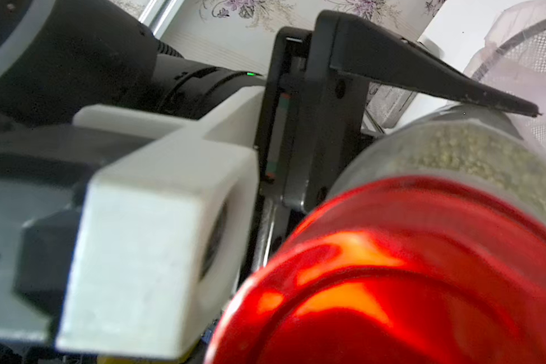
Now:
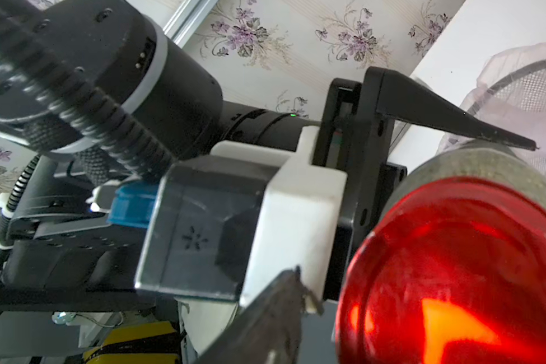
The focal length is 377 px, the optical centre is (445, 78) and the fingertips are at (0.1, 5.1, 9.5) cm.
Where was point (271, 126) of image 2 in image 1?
[219, 87]
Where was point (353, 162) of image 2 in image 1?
[302, 131]
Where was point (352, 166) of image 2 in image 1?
[301, 135]
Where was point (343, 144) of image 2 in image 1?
[291, 108]
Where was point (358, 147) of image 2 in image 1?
[307, 112]
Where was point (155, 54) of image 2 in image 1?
out of view
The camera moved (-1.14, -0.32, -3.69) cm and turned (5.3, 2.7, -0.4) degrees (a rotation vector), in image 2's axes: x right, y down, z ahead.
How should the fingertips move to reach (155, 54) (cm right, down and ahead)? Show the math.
Same point in image 1: out of view, so can't triangulate
Estimated depth ~ 15.1 cm
Right of the camera = (x - centre x) * depth / focal length = (155 - 445) * 15.1 / 377 = -11.6 cm
Down from the camera = (y - centre y) * depth / focal length = (54 - 78) * 15.1 / 377 = -1.0 cm
From the fingertips = (right, down, depth) - fingertips = (-11.6, -1.0, 15.1) - (0.1, 5.1, 9.5) = (-11.7, -6.1, 5.6) cm
Would closing now pinch that exact spot? no
